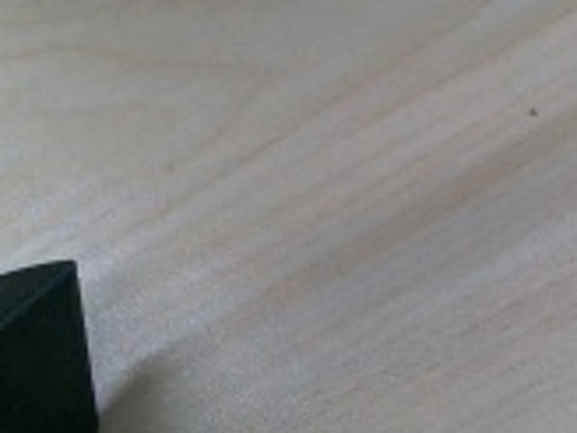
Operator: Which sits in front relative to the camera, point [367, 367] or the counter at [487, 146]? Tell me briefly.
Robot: Depth-wise, of point [367, 367] and the counter at [487, 146], the nearer is point [367, 367].
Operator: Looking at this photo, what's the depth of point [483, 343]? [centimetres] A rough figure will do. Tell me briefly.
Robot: The camera is separated from point [483, 343] by 16 centimetres.
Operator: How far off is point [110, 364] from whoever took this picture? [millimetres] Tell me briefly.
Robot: The depth of point [110, 364] is 166 millimetres.
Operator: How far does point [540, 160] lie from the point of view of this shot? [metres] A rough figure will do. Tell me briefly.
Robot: The camera sees point [540, 160] at a depth of 0.18 metres.
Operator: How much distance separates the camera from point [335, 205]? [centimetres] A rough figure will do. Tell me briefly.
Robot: The distance between the lens and point [335, 205] is 18 centimetres.
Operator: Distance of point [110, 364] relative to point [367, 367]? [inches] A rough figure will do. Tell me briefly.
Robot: The segment joining point [367, 367] and point [110, 364] has a length of 2 inches.
